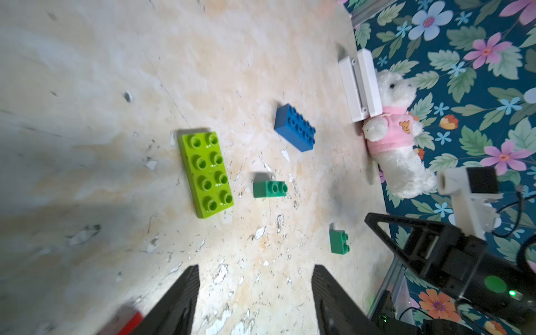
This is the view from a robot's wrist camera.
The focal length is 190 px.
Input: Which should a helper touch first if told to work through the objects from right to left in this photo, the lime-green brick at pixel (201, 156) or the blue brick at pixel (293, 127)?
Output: the blue brick
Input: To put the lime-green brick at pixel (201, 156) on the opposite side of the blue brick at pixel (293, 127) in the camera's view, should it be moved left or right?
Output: right
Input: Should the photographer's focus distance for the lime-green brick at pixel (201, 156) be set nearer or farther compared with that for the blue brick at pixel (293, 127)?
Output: nearer
